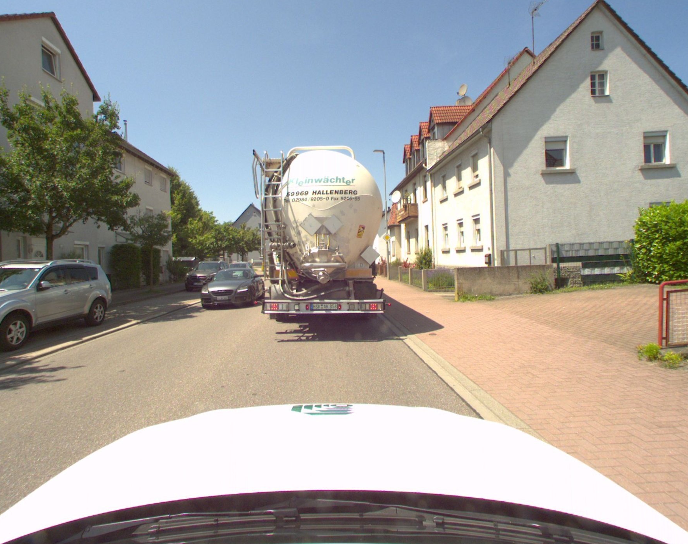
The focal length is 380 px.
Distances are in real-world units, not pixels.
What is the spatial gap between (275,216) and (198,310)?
267 inches

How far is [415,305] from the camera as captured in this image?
11880mm

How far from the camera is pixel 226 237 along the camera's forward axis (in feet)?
101

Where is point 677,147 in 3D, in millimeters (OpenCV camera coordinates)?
(13218, -4922, 15997)

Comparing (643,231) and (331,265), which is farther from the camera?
(643,231)

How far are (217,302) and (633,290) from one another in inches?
495

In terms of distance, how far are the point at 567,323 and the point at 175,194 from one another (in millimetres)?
47102

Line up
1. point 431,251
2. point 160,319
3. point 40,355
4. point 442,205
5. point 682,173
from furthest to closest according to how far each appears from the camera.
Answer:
1. point 431,251
2. point 442,205
3. point 682,173
4. point 160,319
5. point 40,355

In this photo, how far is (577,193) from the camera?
1601 cm

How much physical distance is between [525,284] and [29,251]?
58.0 ft

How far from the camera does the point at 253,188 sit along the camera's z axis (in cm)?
679

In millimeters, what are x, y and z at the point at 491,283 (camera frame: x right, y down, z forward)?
(4610, 339, 12358)

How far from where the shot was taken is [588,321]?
25.2 feet

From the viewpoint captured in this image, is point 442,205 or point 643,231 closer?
point 643,231

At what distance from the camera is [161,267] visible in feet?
79.3

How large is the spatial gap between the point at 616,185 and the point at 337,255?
14660mm

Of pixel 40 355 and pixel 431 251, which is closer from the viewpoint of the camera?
pixel 40 355

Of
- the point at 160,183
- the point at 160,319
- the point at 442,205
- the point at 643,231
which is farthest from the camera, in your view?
the point at 160,183

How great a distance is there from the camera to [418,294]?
49.8ft

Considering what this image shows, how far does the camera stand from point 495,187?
15931 mm

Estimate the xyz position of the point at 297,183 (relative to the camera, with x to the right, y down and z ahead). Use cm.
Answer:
(-93, -167, 713)

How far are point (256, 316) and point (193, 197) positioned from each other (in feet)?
155

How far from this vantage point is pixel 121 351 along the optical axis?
668 centimetres
